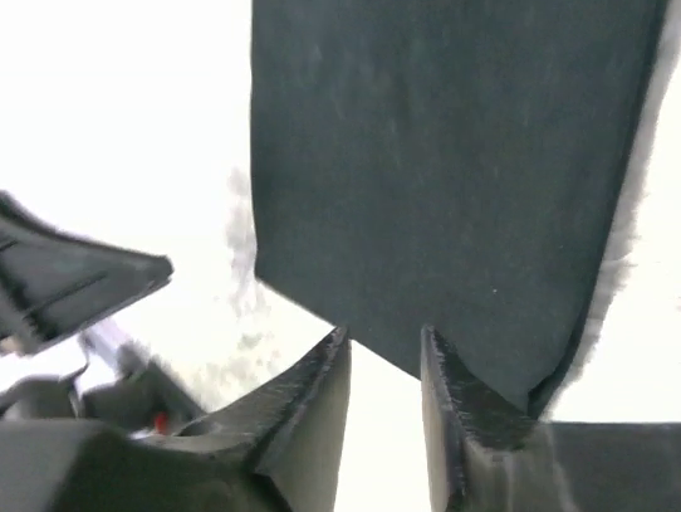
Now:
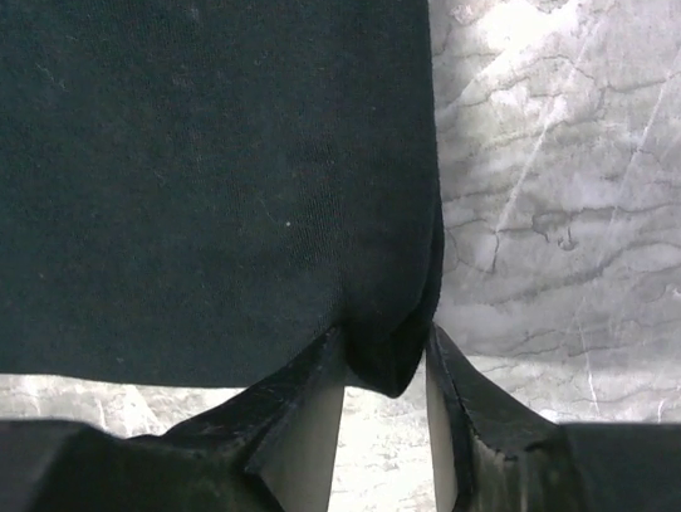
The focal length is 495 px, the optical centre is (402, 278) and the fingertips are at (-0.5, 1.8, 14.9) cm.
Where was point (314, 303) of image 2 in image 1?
[491, 347]
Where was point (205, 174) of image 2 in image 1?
[469, 242]
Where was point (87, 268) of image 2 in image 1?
[380, 271]
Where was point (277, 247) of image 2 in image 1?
[483, 303]
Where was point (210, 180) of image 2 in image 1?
[464, 247]
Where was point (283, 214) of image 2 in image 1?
[494, 285]
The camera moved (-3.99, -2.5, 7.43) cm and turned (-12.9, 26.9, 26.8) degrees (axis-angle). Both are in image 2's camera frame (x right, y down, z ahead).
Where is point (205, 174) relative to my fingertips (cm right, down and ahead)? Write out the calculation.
Match in image 1: (469, 242)
Lens distortion: small, but the parallax is too slight for a reliable depth
Estimated depth ≈ 13.3 cm
Right of the camera = (x - centre x) · depth / focal length = (205 - 402) · 13.3 / 495 = -5.3 cm
Down from the camera = (y - centre y) · depth / focal length = (174 - 278) · 13.3 / 495 = -2.8 cm
From the fingertips = (right, down, depth) - fingertips = (-5.3, -2.8, 13.3) - (-0.5, 1.8, 14.9) = (-4.8, -4.6, -1.6) cm
Between the fingers? no
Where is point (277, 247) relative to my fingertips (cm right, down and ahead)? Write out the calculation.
Match in image 1: (483, 303)
Lens distortion: small
Without the rotation = (483, 303) rotated by (12.9, -26.9, -26.8) degrees = (227, 207)
Parallax in x = 227 - 277 = -50 px
Pixels from centre = 227 - 402 = -175 px
Depth = (focal length · move right - pixels from centre · move ahead) / parallax = (495 · (-3.99) - (-175) · 7.43) / (-50) = (-1975.05 - (-1300.25)) / (-50) = -674.8 / (-50) = 13.5 cm
Right of the camera = (x - centre x) · depth / focal length = (277 - 402) · 13.5 / 495 = -3.4 cm
Down from the camera = (y - centre y) · depth / focal length = (247 - 278) · 13.5 / 495 = -0.8 cm
From the fingertips = (right, down, depth) - fingertips = (-3.4, -0.8, 13.5) - (-0.5, 1.8, 14.9) = (-2.9, -2.6, -1.4) cm
Between the fingers? no
